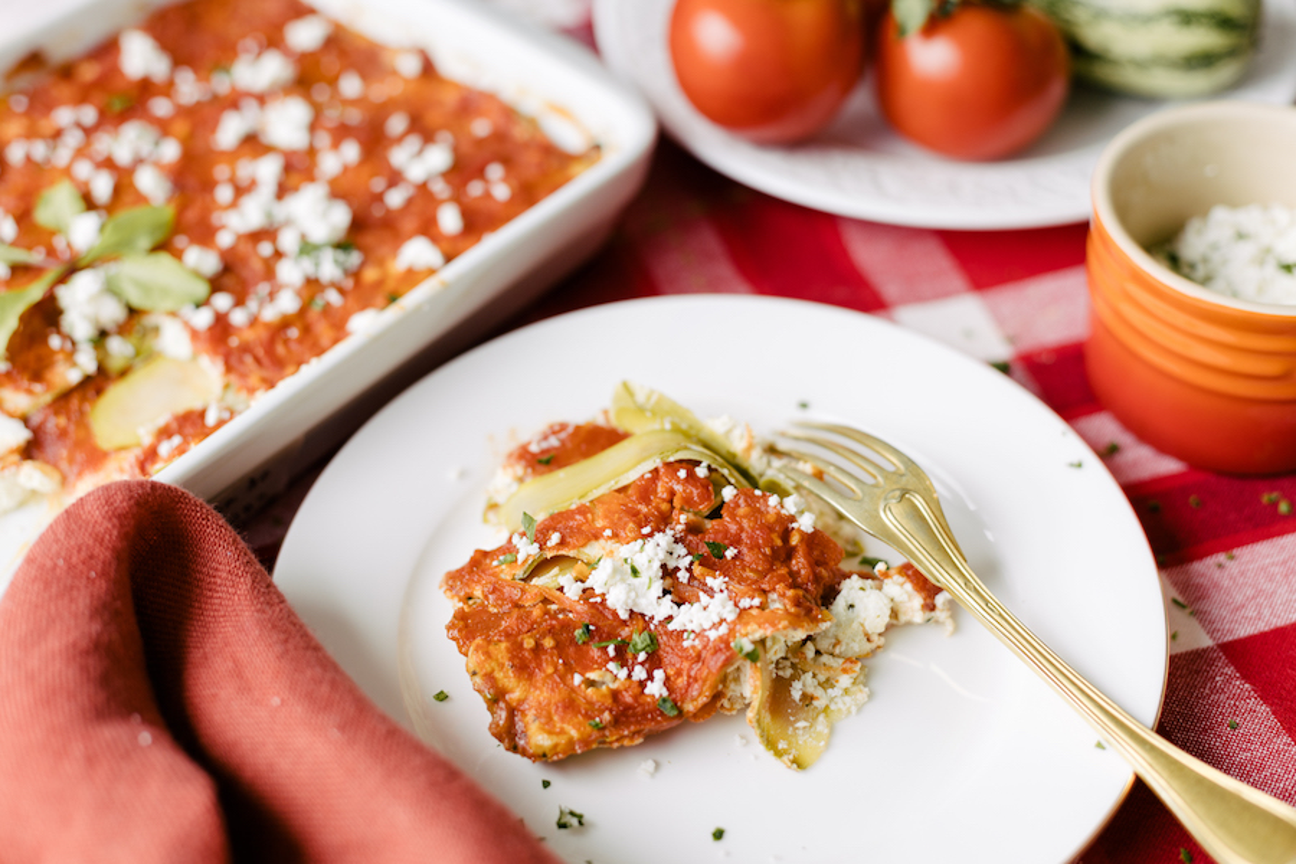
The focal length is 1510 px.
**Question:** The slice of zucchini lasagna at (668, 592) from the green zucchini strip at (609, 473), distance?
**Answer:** approximately 0.044 m

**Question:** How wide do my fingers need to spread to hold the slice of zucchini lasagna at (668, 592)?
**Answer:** approximately 0.084 m

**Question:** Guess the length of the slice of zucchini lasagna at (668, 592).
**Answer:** approximately 0.127 m

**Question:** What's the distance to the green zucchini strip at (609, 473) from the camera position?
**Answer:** approximately 0.409 m

